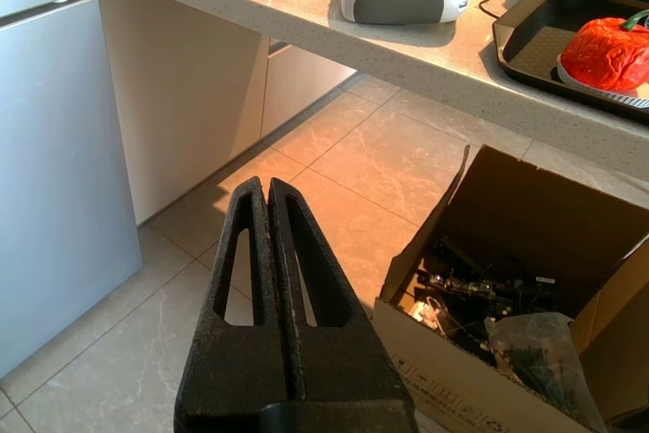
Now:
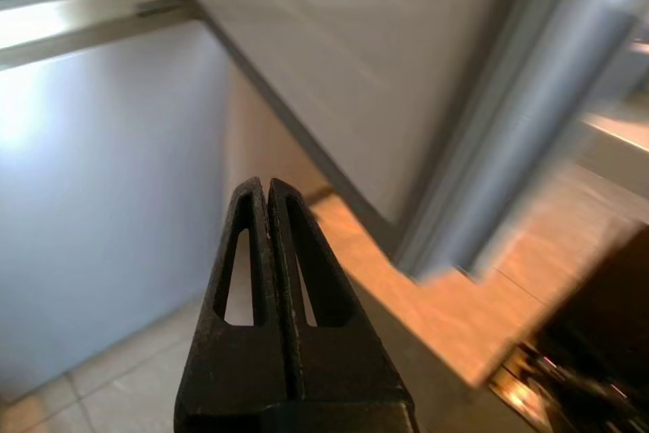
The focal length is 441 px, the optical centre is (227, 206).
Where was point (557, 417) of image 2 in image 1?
[447, 320]
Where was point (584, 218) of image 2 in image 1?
[452, 155]
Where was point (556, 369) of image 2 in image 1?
[443, 282]
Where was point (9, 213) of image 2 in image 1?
out of view
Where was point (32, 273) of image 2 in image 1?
out of view
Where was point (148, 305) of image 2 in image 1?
[73, 299]
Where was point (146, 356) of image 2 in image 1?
[80, 350]
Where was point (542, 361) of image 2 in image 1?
[432, 278]
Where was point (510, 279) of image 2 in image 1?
[400, 216]
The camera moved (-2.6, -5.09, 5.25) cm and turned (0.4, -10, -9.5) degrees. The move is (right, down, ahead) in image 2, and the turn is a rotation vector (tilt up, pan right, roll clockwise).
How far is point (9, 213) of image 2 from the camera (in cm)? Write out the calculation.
Same point in image 1: out of view, so can't triangulate
Depth ≈ 68.2 cm
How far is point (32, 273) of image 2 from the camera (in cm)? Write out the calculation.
Same point in image 1: out of view, so can't triangulate
Depth ≈ 77.8 cm
